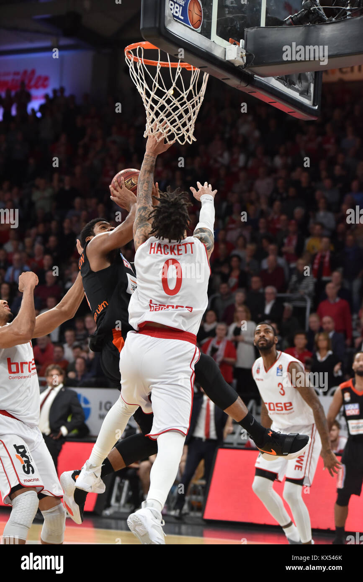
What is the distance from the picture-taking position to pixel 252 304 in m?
11.9

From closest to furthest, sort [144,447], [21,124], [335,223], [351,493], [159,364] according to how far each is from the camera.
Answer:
1. [159,364]
2. [144,447]
3. [351,493]
4. [335,223]
5. [21,124]

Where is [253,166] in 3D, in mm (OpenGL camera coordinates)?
(1489, 2581, -14727)

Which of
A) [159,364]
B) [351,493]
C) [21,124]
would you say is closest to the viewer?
[159,364]

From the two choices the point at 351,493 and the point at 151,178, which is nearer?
the point at 151,178

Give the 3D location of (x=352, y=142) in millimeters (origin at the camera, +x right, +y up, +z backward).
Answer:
(3387, 2927, -14008)

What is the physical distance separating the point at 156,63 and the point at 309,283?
6576 mm

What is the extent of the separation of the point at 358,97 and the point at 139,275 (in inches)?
483

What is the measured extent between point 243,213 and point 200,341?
2745 millimetres

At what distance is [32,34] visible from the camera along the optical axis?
65.7 feet

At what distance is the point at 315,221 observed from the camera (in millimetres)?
13070

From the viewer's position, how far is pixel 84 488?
5375 millimetres

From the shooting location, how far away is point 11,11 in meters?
19.9

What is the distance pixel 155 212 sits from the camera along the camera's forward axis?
498 centimetres

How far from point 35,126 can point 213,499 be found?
11888 mm

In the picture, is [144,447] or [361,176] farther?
[361,176]

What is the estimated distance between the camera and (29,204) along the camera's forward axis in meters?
16.4

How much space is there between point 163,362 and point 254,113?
39.9ft

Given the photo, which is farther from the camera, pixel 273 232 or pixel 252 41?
pixel 273 232

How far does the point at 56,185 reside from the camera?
16.4 metres

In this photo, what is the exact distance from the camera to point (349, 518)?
889 cm

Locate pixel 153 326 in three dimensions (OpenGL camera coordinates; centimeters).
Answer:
(-19, -25, -486)

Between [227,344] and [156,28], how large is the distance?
23.5 ft
